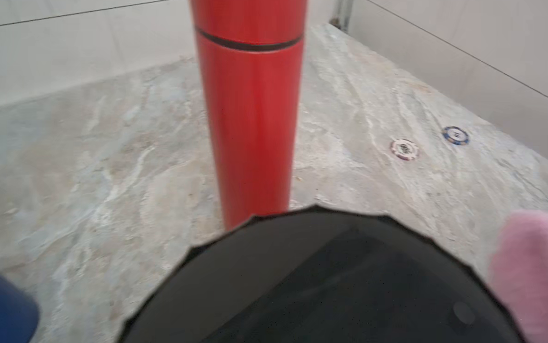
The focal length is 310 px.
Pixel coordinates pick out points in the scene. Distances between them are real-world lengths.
Q1. What is the distance between the point at <205, 147> and the point at <351, 74>, measured point to point? Roughly is fine.
A1. The vector from the point at <205, 147> to the point at <351, 74> has a length of 11 inches.

Q2. Which has the larger depth value, the point at <69, 296> or the point at <335, 128>?
A2. Measured from the camera, the farther of the point at <69, 296> and the point at <335, 128> is the point at <335, 128>.

Q3. Which is nearer to the camera, would you say: the point at <205, 147> or the point at <376, 66>?
A3. Looking at the point at <205, 147> and the point at <376, 66>, what sits nearer the lens is the point at <205, 147>.

Q4. What is the depth value of the point at <149, 185>? Roughly is fine.
A4. The scene depth at the point at <149, 185> is 14 inches.

Q5. How much distance lies between the point at <149, 185> and the point at <376, 66>, point to point? Roughly is fine.
A5. The direct distance between the point at <149, 185> and the point at <376, 66> works out to 17 inches.

Q6. Find which of the point at <273, 52> and the point at <351, 74> lies farther from the camera.
A6. Of the point at <273, 52> and the point at <351, 74>, the more remote from the camera is the point at <351, 74>.

Q7. Distance, the point at <273, 52> to the point at <335, 128>? Roughly is fine.
A7. The point at <273, 52> and the point at <335, 128> are 11 inches apart.

